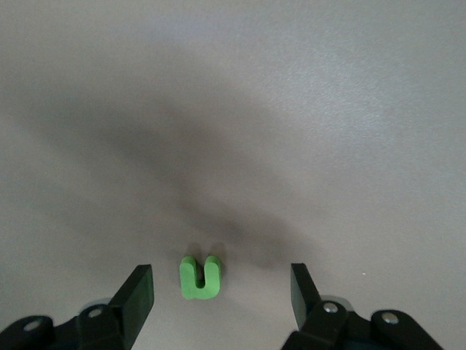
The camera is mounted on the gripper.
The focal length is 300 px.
**Question:** do i go right to grab the green plastic N-shaped letter?
**Answer:** nope

**Question:** How far should I advance the hand so its fingertips are level with the green plastic N-shaped letter? Report lengths in cm.
**Answer:** 0.8cm

**Question:** In the tool frame, what's the up-or-down component of the offset to the green plastic N-shaped letter from the tool axis? Report lengths in cm.
**Answer:** down 1.2cm

